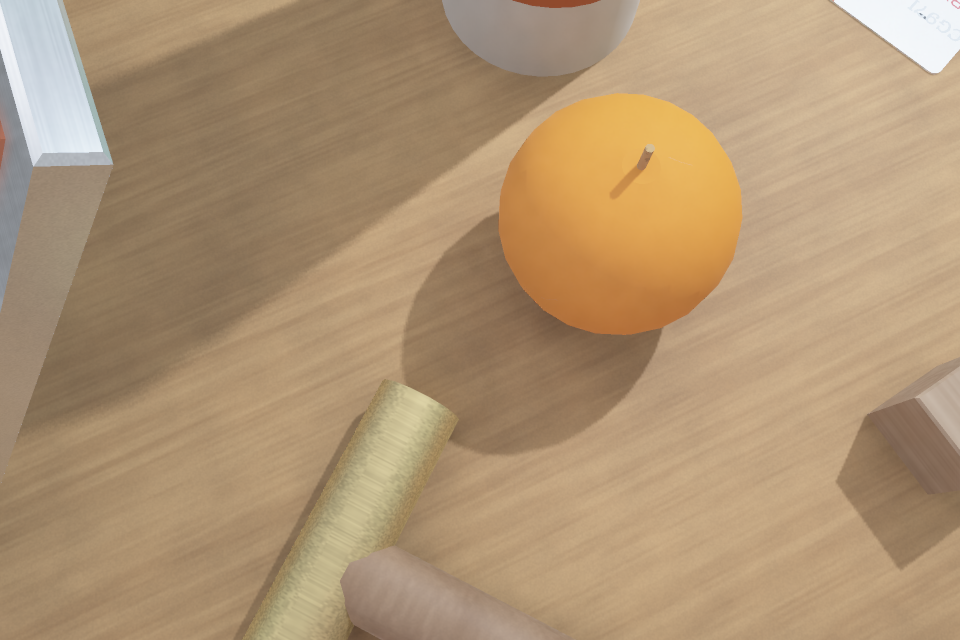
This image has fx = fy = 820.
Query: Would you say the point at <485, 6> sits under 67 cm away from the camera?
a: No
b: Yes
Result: b
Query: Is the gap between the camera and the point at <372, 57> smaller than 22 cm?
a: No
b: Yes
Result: a
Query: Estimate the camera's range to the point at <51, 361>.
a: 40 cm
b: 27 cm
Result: b
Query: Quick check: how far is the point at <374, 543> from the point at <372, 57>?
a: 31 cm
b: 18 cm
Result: b
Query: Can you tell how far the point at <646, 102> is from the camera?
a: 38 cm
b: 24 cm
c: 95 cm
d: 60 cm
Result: b
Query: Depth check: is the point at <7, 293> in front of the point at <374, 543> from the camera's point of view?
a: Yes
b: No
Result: a
